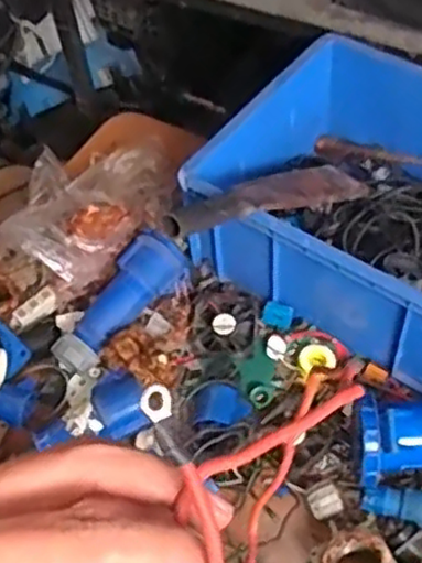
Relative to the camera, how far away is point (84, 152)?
1298mm

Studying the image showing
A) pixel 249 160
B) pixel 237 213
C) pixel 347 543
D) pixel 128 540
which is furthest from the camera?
pixel 249 160

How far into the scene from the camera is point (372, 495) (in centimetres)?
83.4

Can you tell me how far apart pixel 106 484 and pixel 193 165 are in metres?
0.773

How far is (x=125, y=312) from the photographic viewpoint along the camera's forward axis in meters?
0.988

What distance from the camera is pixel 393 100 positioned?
1155mm

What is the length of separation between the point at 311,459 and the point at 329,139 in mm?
547

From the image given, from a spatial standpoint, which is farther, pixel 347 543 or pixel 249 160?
pixel 249 160

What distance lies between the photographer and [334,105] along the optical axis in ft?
3.875

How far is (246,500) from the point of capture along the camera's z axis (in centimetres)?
87.7

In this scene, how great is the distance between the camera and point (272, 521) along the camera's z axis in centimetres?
84.8

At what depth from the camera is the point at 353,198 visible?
40.94 inches

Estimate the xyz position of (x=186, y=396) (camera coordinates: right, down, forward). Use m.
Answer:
(-0.031, 0.149, 0.965)

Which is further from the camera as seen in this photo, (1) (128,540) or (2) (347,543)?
(2) (347,543)

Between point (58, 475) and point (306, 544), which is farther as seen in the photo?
point (306, 544)

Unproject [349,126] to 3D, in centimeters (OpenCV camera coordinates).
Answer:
(21.7, -23.8, 120.1)

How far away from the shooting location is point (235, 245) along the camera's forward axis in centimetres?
104.6

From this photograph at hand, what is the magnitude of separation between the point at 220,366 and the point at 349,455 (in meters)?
0.201

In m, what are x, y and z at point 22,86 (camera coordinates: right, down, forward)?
(-0.434, -0.444, 1.839)

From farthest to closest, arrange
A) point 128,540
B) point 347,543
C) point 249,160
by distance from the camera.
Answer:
point 249,160 > point 347,543 > point 128,540

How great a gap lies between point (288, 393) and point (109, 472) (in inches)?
28.87

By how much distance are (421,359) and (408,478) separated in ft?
0.476

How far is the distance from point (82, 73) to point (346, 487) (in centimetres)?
102.0
